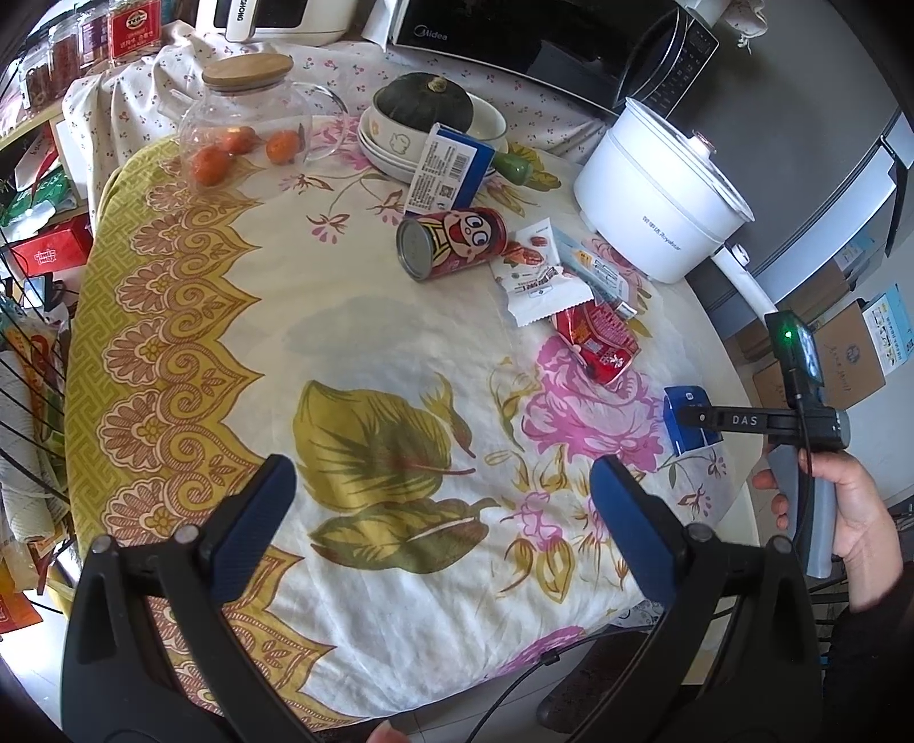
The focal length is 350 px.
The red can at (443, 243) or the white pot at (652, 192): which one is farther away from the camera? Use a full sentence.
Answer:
Of the red can at (443, 243) and the white pot at (652, 192), the more remote from the camera is the white pot.
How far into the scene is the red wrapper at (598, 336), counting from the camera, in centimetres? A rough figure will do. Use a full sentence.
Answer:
From the viewpoint of this photo, the red wrapper at (598, 336) is 28 cm away.
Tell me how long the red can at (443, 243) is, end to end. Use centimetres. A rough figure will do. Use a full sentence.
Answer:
The maximum extent of the red can at (443, 243) is roughly 9 cm.
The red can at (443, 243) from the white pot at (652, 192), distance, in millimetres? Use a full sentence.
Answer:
In the real scene, the red can at (443, 243) and the white pot at (652, 192) are separated by 269 mm, point to point.
